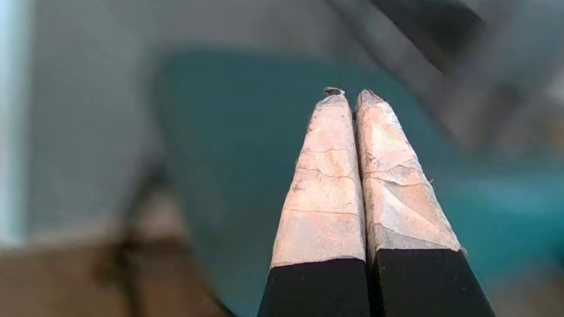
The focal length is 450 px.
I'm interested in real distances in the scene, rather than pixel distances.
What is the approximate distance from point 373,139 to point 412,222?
0.086ft

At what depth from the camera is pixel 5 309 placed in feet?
2.963

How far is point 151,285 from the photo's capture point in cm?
103.6

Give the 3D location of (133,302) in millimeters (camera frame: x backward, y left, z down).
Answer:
(-996, 313, 304)

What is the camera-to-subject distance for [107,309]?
97.1cm

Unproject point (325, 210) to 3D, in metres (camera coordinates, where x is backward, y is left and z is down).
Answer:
(-0.093, -0.009, 0.010)

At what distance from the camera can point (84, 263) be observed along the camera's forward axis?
1015 mm

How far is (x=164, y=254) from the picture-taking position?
3.604ft

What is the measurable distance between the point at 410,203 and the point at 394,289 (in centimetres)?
2.1

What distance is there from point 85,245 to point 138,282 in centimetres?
14.8

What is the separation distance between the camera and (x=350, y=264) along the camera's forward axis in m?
0.082

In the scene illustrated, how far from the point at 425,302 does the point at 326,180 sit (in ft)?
0.114

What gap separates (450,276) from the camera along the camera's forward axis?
7.7cm

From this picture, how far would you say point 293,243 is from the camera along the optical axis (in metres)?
0.087

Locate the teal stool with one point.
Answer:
(228, 154)
